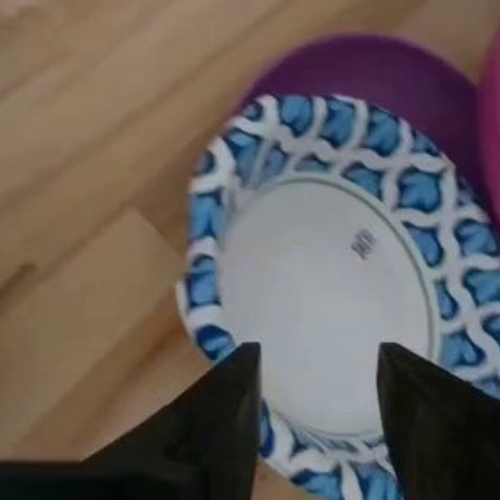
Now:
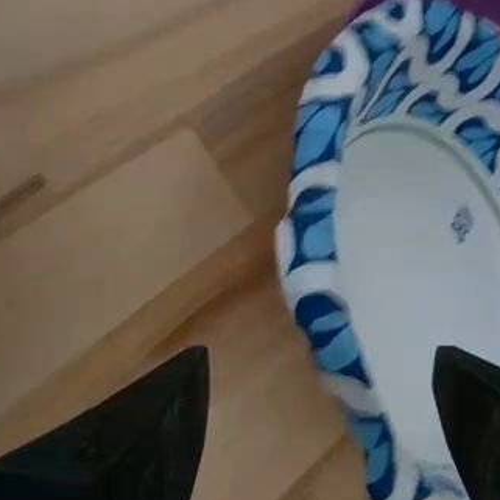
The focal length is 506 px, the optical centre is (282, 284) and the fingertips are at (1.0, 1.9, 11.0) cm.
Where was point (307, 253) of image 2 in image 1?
[197, 300]
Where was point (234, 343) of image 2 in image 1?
[190, 359]
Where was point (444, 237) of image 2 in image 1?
[349, 256]
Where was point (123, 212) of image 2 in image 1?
[93, 277]
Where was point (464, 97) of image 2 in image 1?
[339, 151]
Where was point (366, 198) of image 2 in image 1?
[273, 240]
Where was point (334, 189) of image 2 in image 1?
[210, 256]
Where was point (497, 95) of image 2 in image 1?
[365, 144]
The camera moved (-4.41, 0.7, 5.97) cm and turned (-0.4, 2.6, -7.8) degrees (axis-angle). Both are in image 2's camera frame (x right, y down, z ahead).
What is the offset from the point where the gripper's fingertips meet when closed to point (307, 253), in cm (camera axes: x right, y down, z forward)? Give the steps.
Same point in image 1: (197, 300)
Lens distortion: small
Corrected for the turn = (197, 300) rotated by (0.4, -2.6, 7.8) degrees = (172, 283)
Parallax in x = 172 - 307 = -135 px
Pixels from centre = 172 - 282 = -110 px
Depth = (focal length × move right - pixels from centre × move ahead) / parallax = (506 × (-4.41) - (-110) × 5.97) / (-135) = (-2231.46 - (-656.7)) / (-135) = -1574.76 / (-135) = 11.7 cm
Right of the camera = (x - centre x) × depth / focal length = (307 - 282) × 11.7 / 506 = 0.6 cm
Down from the camera = (y - centre y) × depth / focal length = (253 - 284) × 11.7 / 506 = -0.7 cm
From the fingertips = (right, down, depth) - fingertips = (0.6, -0.7, 11.7) - (1.0, 1.9, 11.0) = (-0.4, -2.6, 0.7) cm
Would the fingertips close on that exact spot? no
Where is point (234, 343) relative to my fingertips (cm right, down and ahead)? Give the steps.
Same point in image 1: (190, 359)
Lens distortion: small
Corrected for the turn = (190, 359) rotated by (0.4, -2.6, 7.8) degrees = (157, 341)
Parallax in x = 157 - 234 = -77 px
Pixels from centre = 157 - 282 = -125 px
Depth = (focal length × move right - pixels from centre × move ahead) / parallax = (506 × (-4.41) - (-125) × 5.97) / (-77) = (-2231.46 - (-746.25)) / (-77) = -1485.21 / (-77) = 19.3 cm
Right of the camera = (x - centre x) × depth / focal length = (234 - 282) × 19.3 / 506 = -1.8 cm
Down from the camera = (y - centre y) × depth / focal length = (343 - 284) × 19.3 / 506 = 2.3 cm
From the fingertips = (right, down, depth) - fingertips = (-1.8, 2.3, 19.3) - (1.0, 1.9, 11.0) = (-2.8, 0.4, 8.3) cm
Would the fingertips close on that exact spot? no
